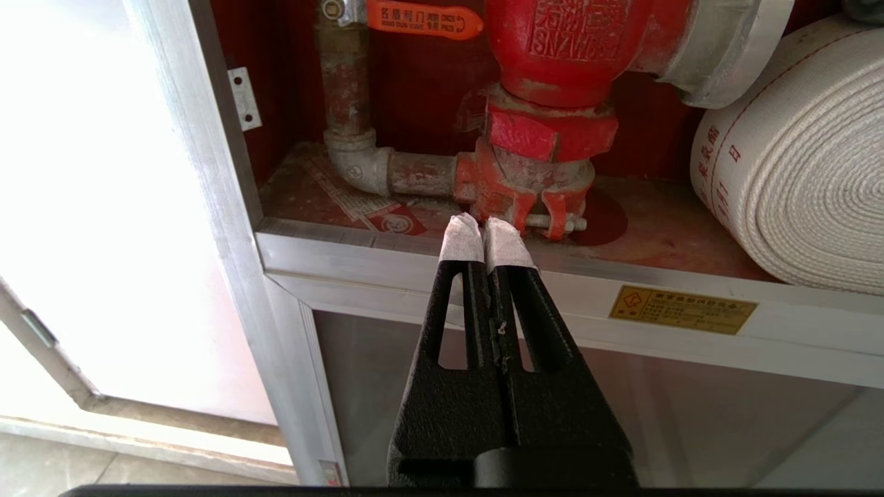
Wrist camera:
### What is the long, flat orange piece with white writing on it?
It is a valve handle.

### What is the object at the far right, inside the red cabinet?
It is a rolled-up white fire hose.

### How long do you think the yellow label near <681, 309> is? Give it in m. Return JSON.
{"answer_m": 0.092}

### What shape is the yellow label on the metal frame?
A flat rectangle

